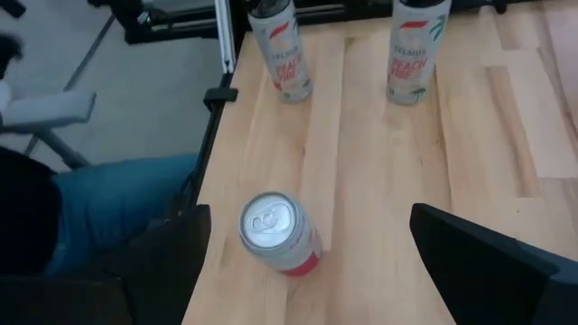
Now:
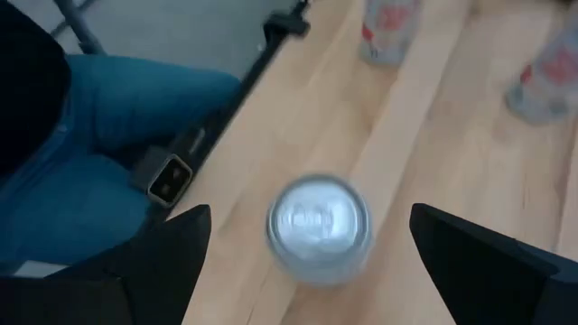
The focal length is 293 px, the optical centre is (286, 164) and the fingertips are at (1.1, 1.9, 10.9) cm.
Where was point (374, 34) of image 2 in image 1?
[281, 84]
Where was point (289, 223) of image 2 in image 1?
[253, 229]
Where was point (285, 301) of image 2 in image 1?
[284, 293]
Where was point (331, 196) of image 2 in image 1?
[273, 203]
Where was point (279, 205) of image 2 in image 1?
[243, 221]
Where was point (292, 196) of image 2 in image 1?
[249, 212]
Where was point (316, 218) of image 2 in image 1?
[267, 220]
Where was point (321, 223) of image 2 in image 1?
[271, 222]
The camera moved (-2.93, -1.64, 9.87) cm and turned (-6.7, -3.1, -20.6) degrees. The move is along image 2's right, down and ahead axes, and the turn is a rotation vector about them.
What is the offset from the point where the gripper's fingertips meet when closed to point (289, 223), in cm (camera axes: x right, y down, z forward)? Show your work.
Same point in image 1: (253, 229)
Lens distortion: small
Without the rotation = (253, 229) rotated by (6.7, 3.1, 20.6) degrees = (255, 182)
Shift in y = 182 - 223 = -41 px
Pixels from centre = 182 - 164 = 18 px
Depth = (focal length * move down - pixels from centre * move ahead) / shift = (293 * (-1.64) - 18 * 9.87) / (-41) = (-480.52 - 177.66) / (-41) = -658.18 / (-41) = 16.1 cm
Right of the camera = (x - centre x) * depth / focal length = (289 - 286) * 16.1 / 293 = 0.2 cm
Down from the camera = (y - centre y) * depth / focal length = (223 - 164) * 16.1 / 293 = 3.2 cm
Offset = (right, down, depth) - fingertips = (0.2, 3.2, 16.1) - (1.1, 1.9, 10.9) = (-0.9, 1.3, 5.2) cm
Is that point where the fingertips would close? no
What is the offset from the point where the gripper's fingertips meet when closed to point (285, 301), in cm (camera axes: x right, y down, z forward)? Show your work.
Same point in image 1: (284, 293)
Lens distortion: small
Without the rotation = (284, 293) rotated by (6.7, 3.1, 20.6) degrees = (262, 249)
Shift in y = 249 - 301 = -52 px
Pixels from centre = 249 - 164 = 85 px
Depth = (focal length * move down - pixels from centre * move ahead) / shift = (293 * (-1.64) - 85 * 9.87) / (-52) = (-480.52 - 838.95) / (-52) = -1319.47 / (-52) = 25.4 cm
Right of the camera = (x - centre x) * depth / focal length = (285 - 286) * 25.4 / 293 = -0.1 cm
Down from the camera = (y - centre y) * depth / focal length = (301 - 164) * 25.4 / 293 = 11.9 cm
Offset = (right, down, depth) - fingertips = (-0.1, 11.9, 25.4) - (1.1, 1.9, 10.9) = (-1.2, 10.0, 14.5) cm
Is that point where the fingertips would close? no
